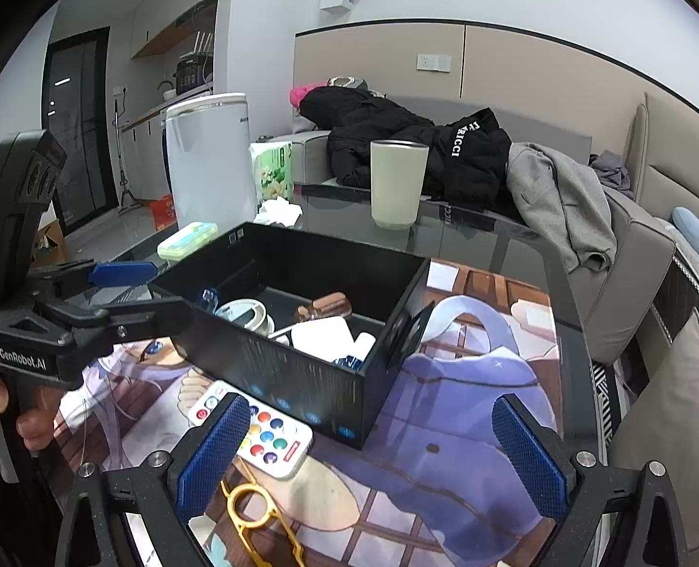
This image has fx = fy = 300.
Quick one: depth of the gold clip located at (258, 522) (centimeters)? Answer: Around 11.1 cm.
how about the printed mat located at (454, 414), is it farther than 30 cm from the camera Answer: No.
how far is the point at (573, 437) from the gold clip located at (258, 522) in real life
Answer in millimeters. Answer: Around 218 mm.
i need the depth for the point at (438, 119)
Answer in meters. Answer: Around 1.215 m.
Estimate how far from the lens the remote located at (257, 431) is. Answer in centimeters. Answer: Around 16.0 cm.
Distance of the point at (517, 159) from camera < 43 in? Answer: Yes.
